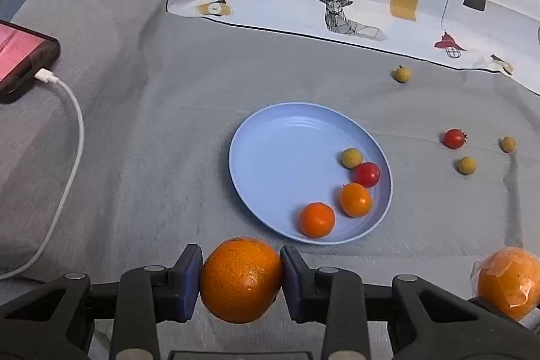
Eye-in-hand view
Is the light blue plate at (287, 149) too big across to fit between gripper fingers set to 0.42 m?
No.
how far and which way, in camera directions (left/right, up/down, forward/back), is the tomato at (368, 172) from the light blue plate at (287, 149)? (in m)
Right 0.093 m, then down 0.029 m, then back 0.032 m.
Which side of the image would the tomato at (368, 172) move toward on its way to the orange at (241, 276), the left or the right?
Left.
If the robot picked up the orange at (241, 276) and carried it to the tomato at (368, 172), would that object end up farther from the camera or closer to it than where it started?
Farther.
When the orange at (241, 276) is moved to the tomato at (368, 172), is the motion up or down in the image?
Up.
